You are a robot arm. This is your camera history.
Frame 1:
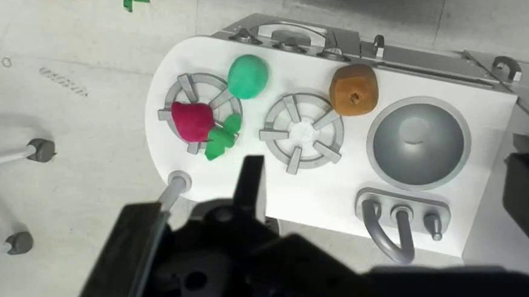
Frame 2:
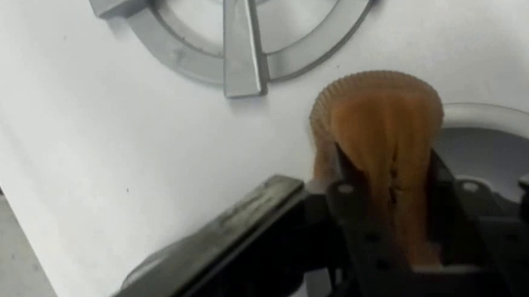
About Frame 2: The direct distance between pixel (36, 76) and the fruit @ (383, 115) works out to 0.204 meters.
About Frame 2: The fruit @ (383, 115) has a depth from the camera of 0.145 meters.
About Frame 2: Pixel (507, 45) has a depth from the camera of 0.193 meters.
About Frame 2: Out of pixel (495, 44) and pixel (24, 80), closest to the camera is pixel (495, 44).
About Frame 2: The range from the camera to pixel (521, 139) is 0.194 meters.
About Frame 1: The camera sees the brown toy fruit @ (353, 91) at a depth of 0.632 meters.
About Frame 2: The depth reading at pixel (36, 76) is 0.261 meters.
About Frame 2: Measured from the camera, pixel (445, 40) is 0.200 meters away.
